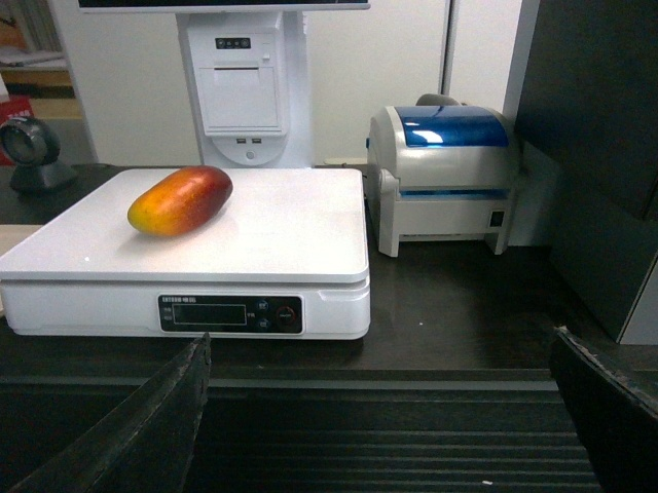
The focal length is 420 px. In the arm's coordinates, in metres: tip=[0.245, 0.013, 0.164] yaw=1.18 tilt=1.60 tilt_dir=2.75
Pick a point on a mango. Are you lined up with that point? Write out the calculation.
Mango: at (181, 200)
Where the gripper would land if lowered straight down: below the image
Error right in the image ≈ -0.164 m
Error up in the image ≈ 0.303 m
Image right, in the arm's axes = (cos(yaw), sin(yaw)) = (cos(1.18), sin(1.18)) = (0.381, 0.925)
Image up, in the arm's axes = (-sin(yaw), cos(yaw)) = (-0.925, 0.381)
Move = error right × image right + error up × image up = -0.164 × (0.381, 0.925) + 0.303 × (-0.925, 0.381) = (-0.343, -0.036) m
Target = tip + move = (0.245, 0.013) + (-0.343, -0.036) = (-0.098, -0.023) m
Length of the move = √((-0.343)² + (-0.036)²) = 0.345 m
Lined up (within 0.02 m)? 0.345 ≥ 0.02, so no
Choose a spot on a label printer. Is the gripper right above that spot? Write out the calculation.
Label printer: at (452, 176)
Where the gripper would land if lowered straight down: below the image
Error right in the image ≈ 0.127 m
Error up in the image ≈ 0.414 m
Image right, in the arm's axes = (cos(yaw), sin(yaw)) = (cos(1.18), sin(1.18)) = (0.381, 0.925)
Image up, in the arm's axes = (-sin(yaw), cos(yaw)) = (-0.925, 0.381)
Move = error right × image right + error up × image up = 0.127 × (0.381, 0.925) + 0.414 × (-0.925, 0.381) = (-0.335, 0.275) m
Target = tip + move = (0.245, 0.013) + (-0.335, 0.275) = (-0.090, 0.288) m
Length of the move = √((-0.335)² + 0.275²) = 0.433 m
Lined up (within 0.02 m)? 0.433 ≥ 0.02, so no
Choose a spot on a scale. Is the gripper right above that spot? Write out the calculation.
Scale: at (298, 226)
Where the gripper would land if lowered straight down: below the image
Error right in the image ≈ -0.054 m
Error up in the image ≈ 0.333 m
Image right, in the arm's axes = (cos(yaw), sin(yaw)) = (cos(1.18), sin(1.18)) = (0.381, 0.925)
Image up, in the arm's axes = (-sin(yaw), cos(yaw)) = (-0.925, 0.381)
Move = error right × image right + error up × image up = -0.054 × (0.381, 0.925) + 0.333 × (-0.925, 0.381) = (-0.329, 0.077) m
Target = tip + move = (0.245, 0.013) + (-0.329, 0.077) = (-0.084, 0.090) m
Length of the move = √((-0.329)² + 0.077²) = 0.338 m
Lined up (within 0.02 m)? 0.338 ≥ 0.02, so no
